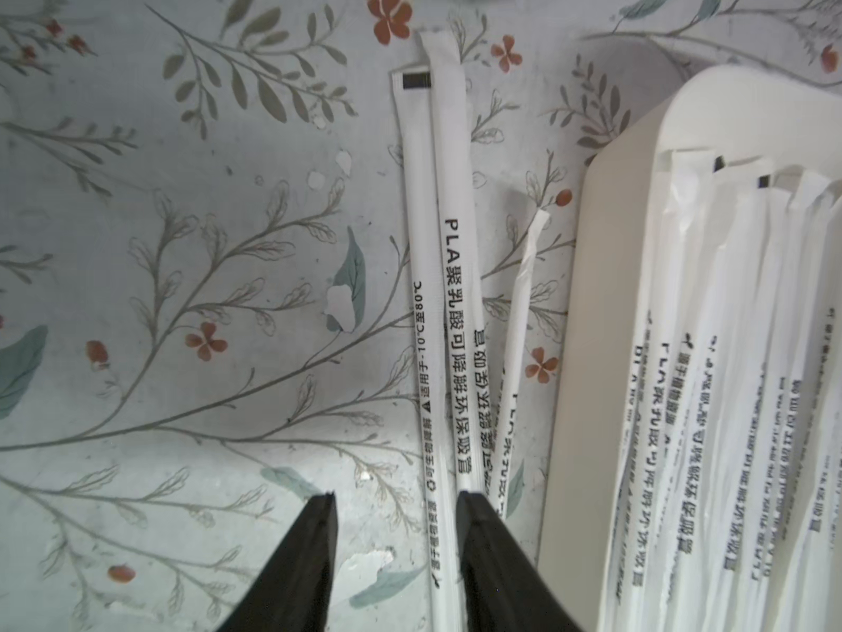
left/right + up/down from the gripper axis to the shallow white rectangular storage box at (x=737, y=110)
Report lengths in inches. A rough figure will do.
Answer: 4 in right and 4 in up
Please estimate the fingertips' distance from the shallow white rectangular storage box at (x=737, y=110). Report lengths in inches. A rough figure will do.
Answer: 6 in
